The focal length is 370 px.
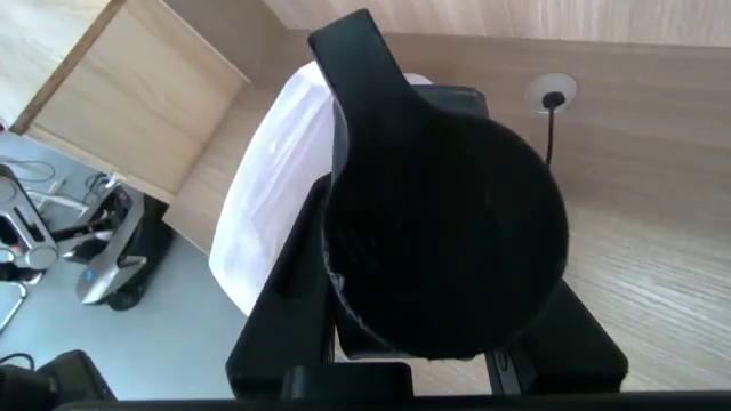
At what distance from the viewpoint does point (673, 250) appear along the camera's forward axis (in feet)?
1.10

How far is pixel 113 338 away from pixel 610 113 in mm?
2177

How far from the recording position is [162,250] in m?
1.86

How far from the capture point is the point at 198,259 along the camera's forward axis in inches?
70.23

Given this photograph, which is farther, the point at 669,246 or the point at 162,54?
the point at 162,54

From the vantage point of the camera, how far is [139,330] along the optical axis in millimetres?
1744

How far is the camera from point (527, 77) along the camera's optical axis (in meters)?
0.49

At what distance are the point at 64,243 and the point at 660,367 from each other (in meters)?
2.13

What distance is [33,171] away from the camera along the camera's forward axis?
7.801ft

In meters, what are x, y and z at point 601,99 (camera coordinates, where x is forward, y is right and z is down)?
(0.429, 0.274, -0.121)

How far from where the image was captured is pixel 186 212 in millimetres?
730

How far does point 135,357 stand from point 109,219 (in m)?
0.67

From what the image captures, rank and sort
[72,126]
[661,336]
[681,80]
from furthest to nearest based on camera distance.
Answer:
[72,126]
[681,80]
[661,336]

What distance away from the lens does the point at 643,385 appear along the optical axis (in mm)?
307

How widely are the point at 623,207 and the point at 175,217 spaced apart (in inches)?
28.86

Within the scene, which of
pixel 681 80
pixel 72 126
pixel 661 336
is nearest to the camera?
pixel 661 336

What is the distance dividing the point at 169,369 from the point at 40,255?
735mm

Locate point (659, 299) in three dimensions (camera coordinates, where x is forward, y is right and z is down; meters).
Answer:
(0.324, 0.259, 0.084)

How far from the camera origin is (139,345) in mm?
1698

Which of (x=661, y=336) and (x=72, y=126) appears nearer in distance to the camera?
(x=661, y=336)

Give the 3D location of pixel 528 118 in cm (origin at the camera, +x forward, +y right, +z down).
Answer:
(46.5, 20.5, -10.7)

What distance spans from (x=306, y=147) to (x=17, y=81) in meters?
0.49

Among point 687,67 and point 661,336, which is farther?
point 687,67
